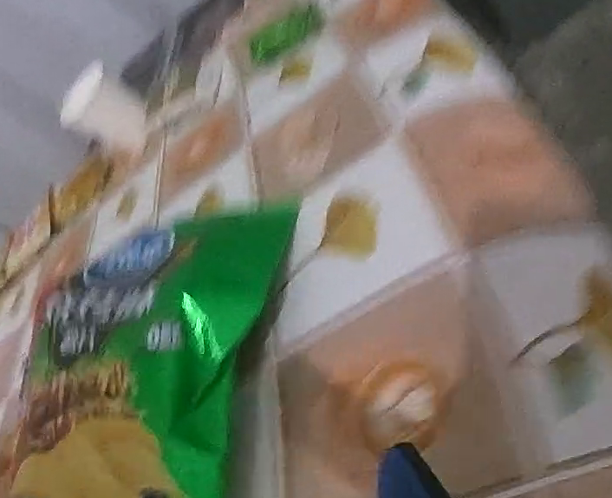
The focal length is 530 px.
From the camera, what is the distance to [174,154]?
481 millimetres

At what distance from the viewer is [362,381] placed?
218mm

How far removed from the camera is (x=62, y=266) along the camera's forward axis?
0.514 meters

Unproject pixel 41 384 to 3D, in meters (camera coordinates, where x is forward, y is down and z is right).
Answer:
(0.256, 0.072, -0.141)

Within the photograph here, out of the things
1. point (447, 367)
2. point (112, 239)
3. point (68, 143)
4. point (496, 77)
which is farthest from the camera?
point (68, 143)

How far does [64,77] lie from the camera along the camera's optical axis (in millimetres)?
1166

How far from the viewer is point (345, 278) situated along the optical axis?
10.20 inches

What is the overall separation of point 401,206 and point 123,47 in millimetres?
1096

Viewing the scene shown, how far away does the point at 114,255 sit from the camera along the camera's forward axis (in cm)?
31.2

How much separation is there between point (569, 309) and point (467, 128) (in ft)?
0.383

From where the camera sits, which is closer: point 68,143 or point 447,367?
point 447,367

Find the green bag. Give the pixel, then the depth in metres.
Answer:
(157, 366), 0.225 metres

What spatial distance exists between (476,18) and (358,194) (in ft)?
3.395

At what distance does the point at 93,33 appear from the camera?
1.110m

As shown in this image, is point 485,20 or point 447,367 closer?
point 447,367

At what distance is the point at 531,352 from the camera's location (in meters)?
0.187

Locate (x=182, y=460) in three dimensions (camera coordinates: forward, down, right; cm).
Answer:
(20.6, 8.8, -4.9)

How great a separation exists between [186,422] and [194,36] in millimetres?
815
